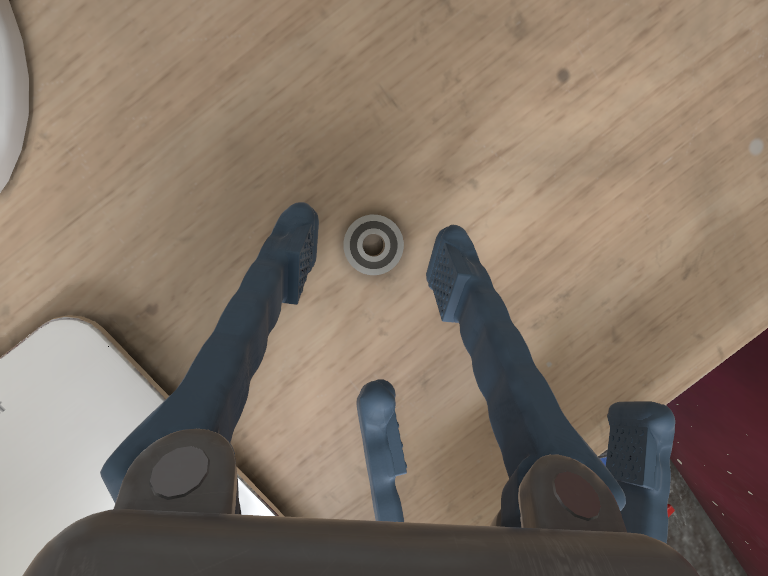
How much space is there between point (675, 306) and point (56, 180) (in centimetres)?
38.8

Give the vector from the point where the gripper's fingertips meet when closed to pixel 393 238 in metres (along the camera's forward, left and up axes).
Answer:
(0.034, -0.010, 0.009)

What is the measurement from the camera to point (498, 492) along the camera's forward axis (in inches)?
9.91

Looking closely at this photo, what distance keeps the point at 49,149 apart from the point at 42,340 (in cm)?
10.3

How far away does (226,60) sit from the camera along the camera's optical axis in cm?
19.7

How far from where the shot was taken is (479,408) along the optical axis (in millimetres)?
241

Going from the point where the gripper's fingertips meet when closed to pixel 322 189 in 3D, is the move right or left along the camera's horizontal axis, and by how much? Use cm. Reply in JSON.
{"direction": "left", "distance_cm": 3.2}

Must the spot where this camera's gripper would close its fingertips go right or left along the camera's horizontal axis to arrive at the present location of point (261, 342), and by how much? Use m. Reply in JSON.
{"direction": "left", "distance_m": 0.034}

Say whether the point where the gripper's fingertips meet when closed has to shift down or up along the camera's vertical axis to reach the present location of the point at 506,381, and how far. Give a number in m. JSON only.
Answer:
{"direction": "down", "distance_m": 0.047}

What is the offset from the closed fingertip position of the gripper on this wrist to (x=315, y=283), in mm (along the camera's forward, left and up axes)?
(43, 37, -17)

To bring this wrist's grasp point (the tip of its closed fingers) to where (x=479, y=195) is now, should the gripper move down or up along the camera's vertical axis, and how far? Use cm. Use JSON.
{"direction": "up", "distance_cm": 3.7}

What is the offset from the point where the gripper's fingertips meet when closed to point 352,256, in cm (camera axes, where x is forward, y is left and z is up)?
(3.2, 1.4, -0.2)

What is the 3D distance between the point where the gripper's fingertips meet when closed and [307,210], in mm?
37

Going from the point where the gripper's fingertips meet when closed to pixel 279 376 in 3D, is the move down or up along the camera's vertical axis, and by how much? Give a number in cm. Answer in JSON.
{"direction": "down", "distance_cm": 7.6}

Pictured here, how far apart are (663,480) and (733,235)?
0.178 metres

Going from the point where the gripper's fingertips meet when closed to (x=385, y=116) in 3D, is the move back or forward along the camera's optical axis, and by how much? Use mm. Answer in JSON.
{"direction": "forward", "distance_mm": 34}

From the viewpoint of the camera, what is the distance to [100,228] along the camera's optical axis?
0.203 m

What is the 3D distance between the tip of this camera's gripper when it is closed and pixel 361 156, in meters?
0.068

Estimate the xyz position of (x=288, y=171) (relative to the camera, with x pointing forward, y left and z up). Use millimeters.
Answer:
(208, 55, 67)

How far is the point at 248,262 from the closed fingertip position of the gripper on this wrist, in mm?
85
